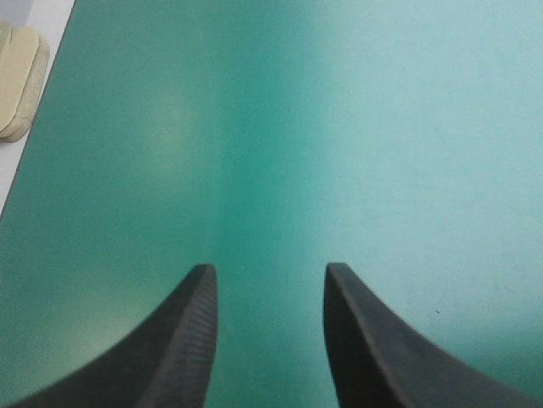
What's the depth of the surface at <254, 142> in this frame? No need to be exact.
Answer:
Roughly 420 mm.
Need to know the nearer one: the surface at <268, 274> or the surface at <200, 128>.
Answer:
The surface at <268, 274>, by the look of it.
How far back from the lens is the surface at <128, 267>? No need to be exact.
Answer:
Looks like 381 mm.
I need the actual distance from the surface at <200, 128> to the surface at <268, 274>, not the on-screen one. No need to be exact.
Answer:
roughly 165 mm
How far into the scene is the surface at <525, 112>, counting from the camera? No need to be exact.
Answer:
About 408 mm.
